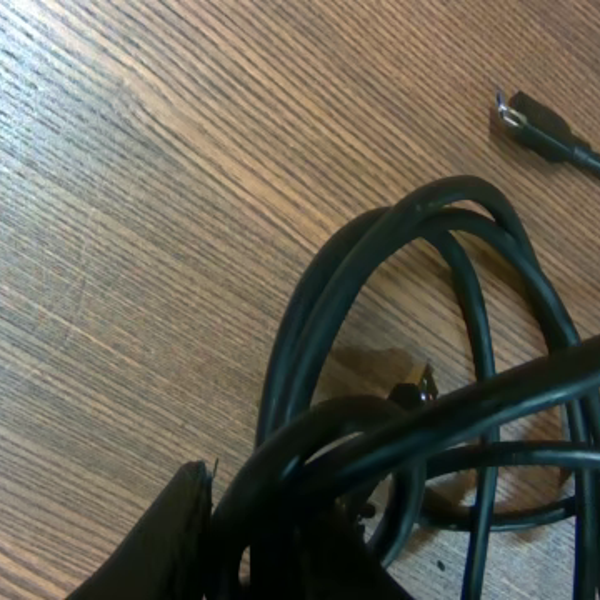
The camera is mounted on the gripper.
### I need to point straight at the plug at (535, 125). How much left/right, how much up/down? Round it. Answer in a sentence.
Aligning the claw with the plug at (535, 125) in the gripper's frame takes 9 cm to the right and 5 cm up.

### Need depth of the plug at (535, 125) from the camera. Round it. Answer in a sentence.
From the lens, the plug at (535, 125) is about 17 cm away.

